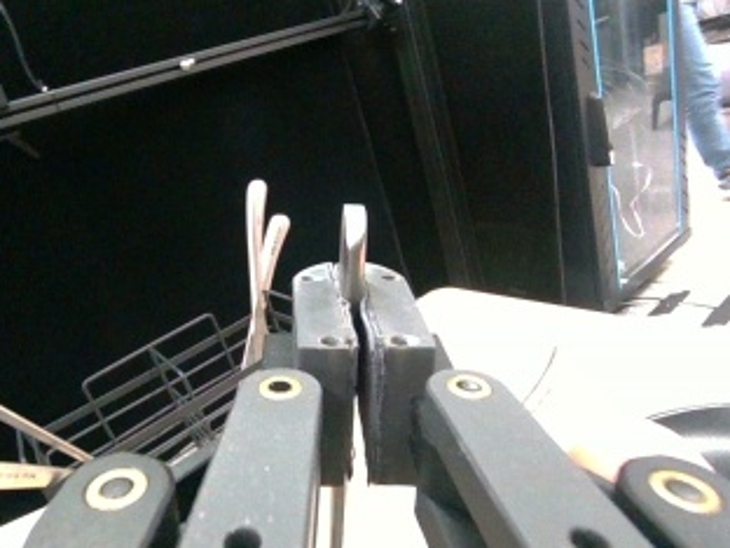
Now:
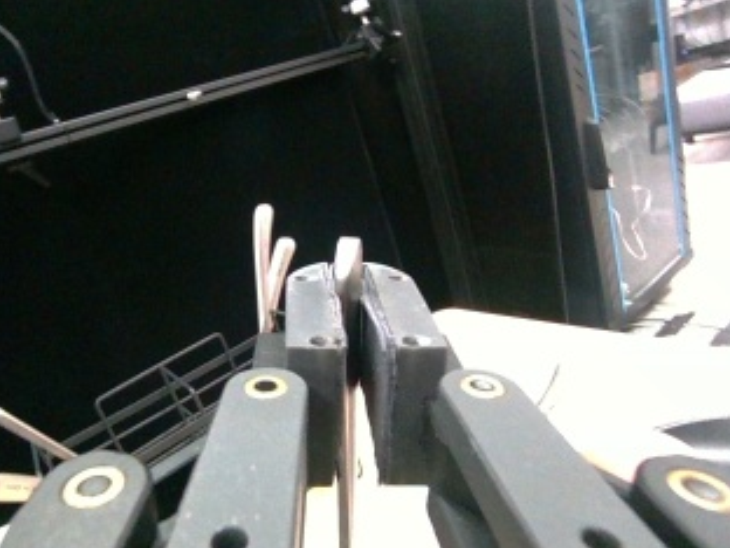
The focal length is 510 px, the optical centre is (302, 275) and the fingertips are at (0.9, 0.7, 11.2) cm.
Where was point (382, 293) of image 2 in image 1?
[374, 293]
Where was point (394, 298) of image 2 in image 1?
[385, 298]
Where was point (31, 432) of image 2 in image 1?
[14, 417]
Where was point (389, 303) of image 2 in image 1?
[380, 303]
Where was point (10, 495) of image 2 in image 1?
out of view
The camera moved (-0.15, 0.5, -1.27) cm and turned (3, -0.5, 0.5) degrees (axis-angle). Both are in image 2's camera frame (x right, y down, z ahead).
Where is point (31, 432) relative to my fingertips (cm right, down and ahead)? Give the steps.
Same point in image 1: (14, 417)
Lens distortion: small
Without the rotation = (14, 417) rotated by (-3, 0.5, -0.5) degrees = (17, 448)
Shift in y = 448 - 432 = 16 px
Pixels from centre = 448 - 275 = 173 px
Depth = (focal length * move down - pixels from centre * move ahead) / shift = (510 * 0.5 - 173 * (-1.27)) / 16 = (255 - (-219.71)) / 16 = 474.71 / 16 = 29.7 cm
Right of the camera = (x - centre x) * depth / focal length = (31 - 302) * 29.7 / 510 = -15.8 cm
Down from the camera = (y - centre y) * depth / focal length = (432 - 275) * 29.7 / 510 = 9.1 cm
From the fingertips = (right, down, depth) - fingertips = (-15.8, 9.1, 29.7) - (0.9, 0.7, 11.2) = (-16.7, 8.4, 18.5) cm
Would closing now pinch that exact spot? no
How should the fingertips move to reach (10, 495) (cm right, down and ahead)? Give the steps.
Same point in image 1: out of view, so can't triangulate
Depth ≈ 27.2 cm
Right of the camera ≈ -15.7 cm
Down from the camera ≈ 11.9 cm
From the fingertips = (right, down, depth) - fingertips = (-15.7, 11.9, 27.2) - (0.9, 0.7, 11.2) = (-16.6, 11.2, 16.0) cm
Would closing now pinch that exact spot? no
